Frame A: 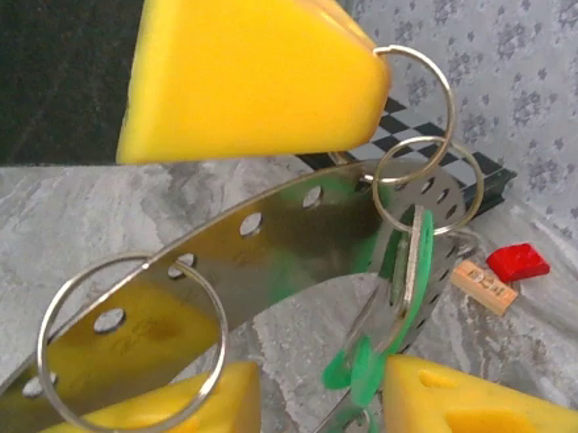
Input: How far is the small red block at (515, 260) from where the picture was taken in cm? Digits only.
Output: 51.8
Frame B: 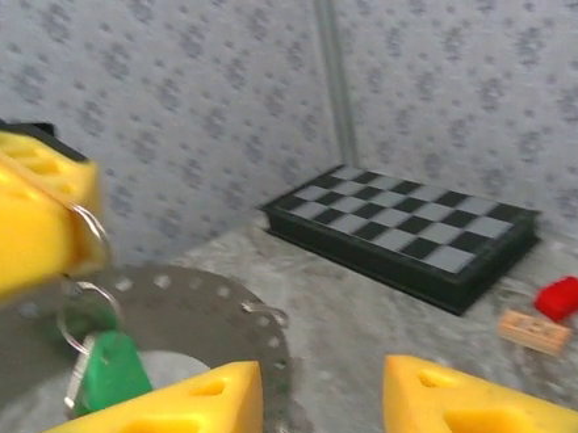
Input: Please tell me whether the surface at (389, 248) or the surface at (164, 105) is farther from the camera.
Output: surface at (164, 105)
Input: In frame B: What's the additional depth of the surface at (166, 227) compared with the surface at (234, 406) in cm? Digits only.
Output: 75.3
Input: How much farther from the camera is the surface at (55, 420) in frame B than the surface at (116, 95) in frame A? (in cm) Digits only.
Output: 46.1
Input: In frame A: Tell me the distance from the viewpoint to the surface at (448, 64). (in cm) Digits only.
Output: 70.9
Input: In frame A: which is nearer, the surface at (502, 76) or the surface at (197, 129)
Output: surface at (197, 129)
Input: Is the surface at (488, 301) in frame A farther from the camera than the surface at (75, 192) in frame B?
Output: yes
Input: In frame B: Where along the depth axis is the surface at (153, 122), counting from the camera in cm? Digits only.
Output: 77.0
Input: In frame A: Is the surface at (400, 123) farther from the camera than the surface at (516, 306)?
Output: yes
